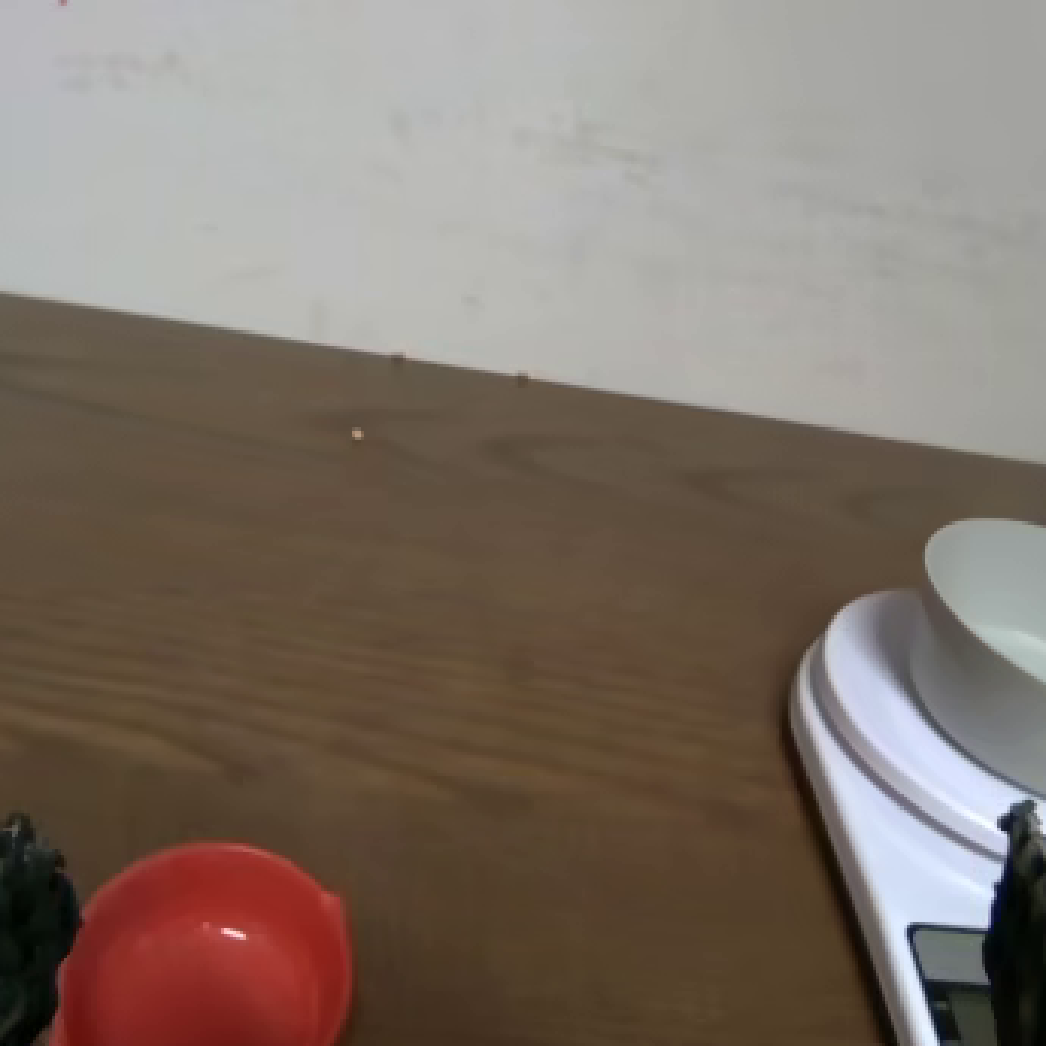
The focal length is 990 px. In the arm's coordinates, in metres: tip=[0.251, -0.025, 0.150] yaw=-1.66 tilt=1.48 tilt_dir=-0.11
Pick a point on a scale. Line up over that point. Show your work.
Scale: pixel (914, 801)
Spot straight below the gripper: below the picture
Error right in the picture ≈ 0.146 m
Error up in the picture ≈ 0.161 m
Picture right, in the arm's axes = (cos(yaw), sin(yaw)) = (cos(-1.66), sin(-1.66)) = (-0.089, -0.996)
Picture up, in the arm's axes = (-sin(yaw), cos(yaw)) = (0.996, -0.089)
Move = error right · picture right + error up · picture up = 0.146 · (-0.089, -0.996) + 0.161 · (0.996, -0.089) = (0.147, -0.160) m
Target = tip + move = (0.251, -0.025) + (0.147, -0.160) = (0.398, -0.185) m
Distance to move = √(0.147² + (-0.160)²) = 0.217 m
Lined up before the move (within 0.02 m)? 0.217 ≥ 0.02, so no
